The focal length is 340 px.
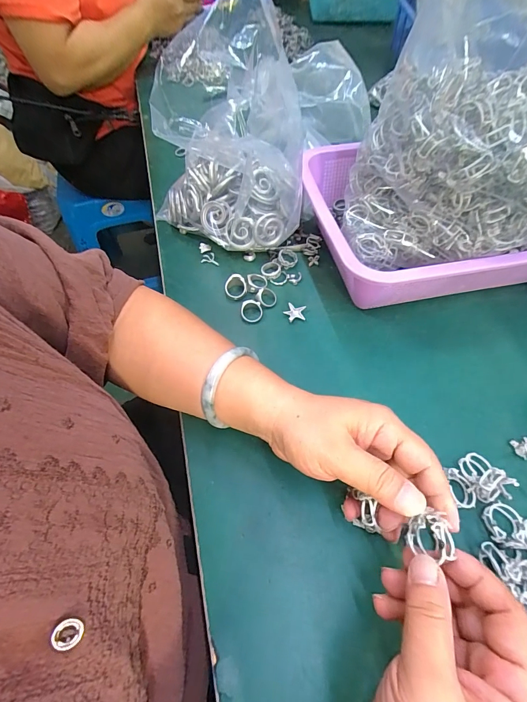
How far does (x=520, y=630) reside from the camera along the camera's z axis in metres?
0.154

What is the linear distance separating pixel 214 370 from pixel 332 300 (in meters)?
0.185

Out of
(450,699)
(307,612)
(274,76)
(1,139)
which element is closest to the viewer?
(450,699)

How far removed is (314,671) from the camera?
0.214m

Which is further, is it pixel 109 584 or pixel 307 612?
pixel 307 612

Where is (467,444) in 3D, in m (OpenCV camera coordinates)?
(0.179, 0.082, 0.295)

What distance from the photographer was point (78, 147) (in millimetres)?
726

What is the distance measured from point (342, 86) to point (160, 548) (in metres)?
0.641

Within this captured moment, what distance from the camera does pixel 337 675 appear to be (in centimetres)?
21.4

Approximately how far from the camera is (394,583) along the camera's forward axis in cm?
19.9

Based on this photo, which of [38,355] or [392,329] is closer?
[38,355]

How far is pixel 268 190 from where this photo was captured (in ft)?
1.219

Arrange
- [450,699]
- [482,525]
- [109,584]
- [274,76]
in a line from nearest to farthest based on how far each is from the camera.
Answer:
[450,699], [109,584], [482,525], [274,76]

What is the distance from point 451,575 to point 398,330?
231 mm

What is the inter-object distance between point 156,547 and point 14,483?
4.06 inches

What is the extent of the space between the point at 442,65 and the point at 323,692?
0.437 metres

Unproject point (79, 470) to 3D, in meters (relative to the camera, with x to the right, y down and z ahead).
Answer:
(-0.099, 0.064, 0.180)

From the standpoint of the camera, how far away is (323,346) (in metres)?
0.349

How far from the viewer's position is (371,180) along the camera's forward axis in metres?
0.340

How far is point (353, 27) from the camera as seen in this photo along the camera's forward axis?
82.3cm

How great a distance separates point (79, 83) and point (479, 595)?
0.850 metres

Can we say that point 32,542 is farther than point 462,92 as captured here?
No

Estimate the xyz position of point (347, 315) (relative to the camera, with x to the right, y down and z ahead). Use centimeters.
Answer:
(9.3, -3.9, 37.0)
